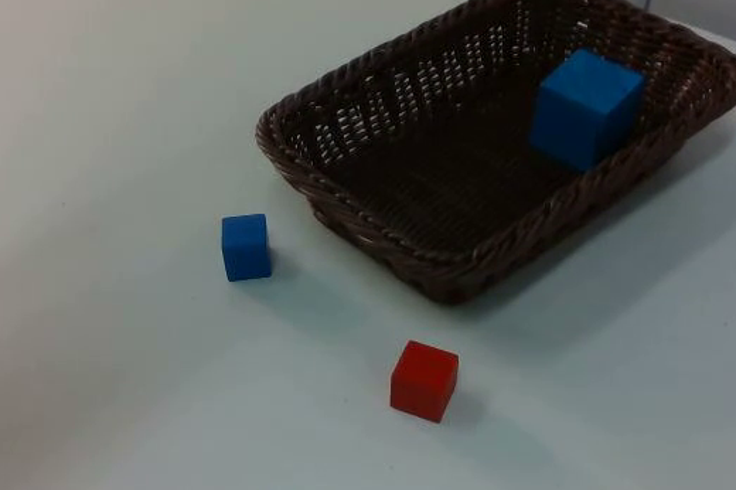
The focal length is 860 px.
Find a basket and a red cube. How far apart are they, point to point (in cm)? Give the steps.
Basket: pixel (354, 206), depth ≈ 49.6 cm
Red cube: pixel (425, 380), depth ≈ 45.5 cm
Gap across the image ≈ 10.5 cm
Depth gap = 49.6 − 45.5 = 4.1 cm
Distance = √(gap across the image² + depth gap²) = √(10.5² + 4.1²) = 11.3 cm
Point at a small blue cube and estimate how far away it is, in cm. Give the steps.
Pixel: (245, 247)
Edges: (241, 216), (249, 279)
Size in the image = √((249 − 241)² + (279 − 216)²) = 64 px
True size ≈ 4.0 cm
Distance = focal length × true size / size in the image = 860 × 4.0 / 64 = 53.8 cm
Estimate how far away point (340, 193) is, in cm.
50.4
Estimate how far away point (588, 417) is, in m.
0.472
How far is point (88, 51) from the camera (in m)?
0.732
